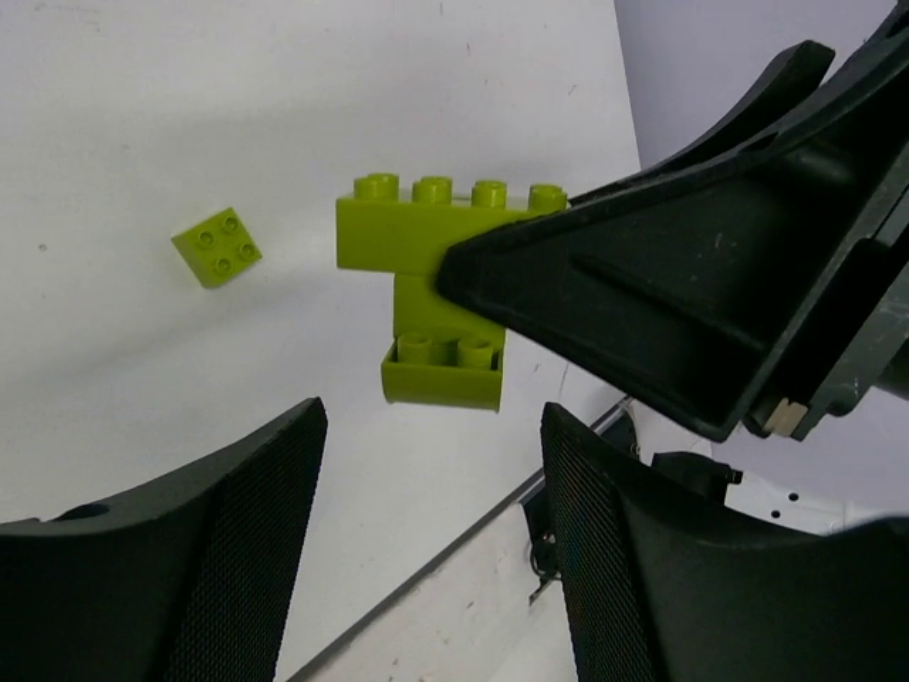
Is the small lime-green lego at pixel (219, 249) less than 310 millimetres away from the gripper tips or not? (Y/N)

Y

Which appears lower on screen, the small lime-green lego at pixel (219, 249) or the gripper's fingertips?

the gripper's fingertips

